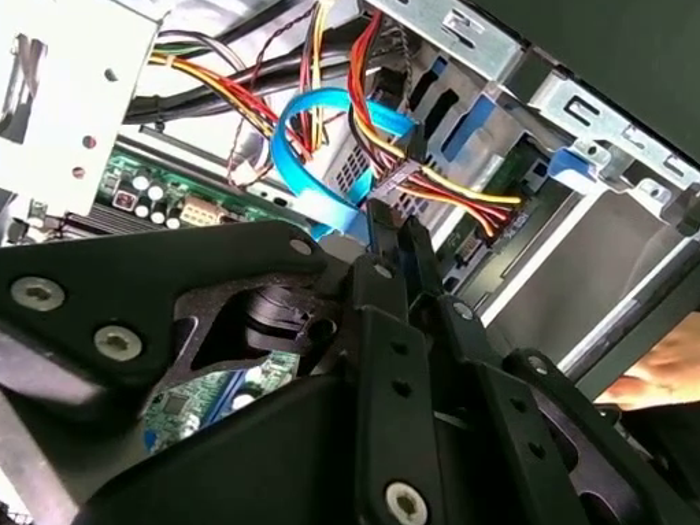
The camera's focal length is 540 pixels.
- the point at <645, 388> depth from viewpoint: 45.5 centimetres
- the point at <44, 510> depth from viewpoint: 6.6 centimetres
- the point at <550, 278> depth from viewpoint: 28.5 centimetres
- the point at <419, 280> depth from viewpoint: 13.3 centimetres
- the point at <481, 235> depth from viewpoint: 20.4 centimetres
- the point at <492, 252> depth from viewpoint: 20.8 centimetres
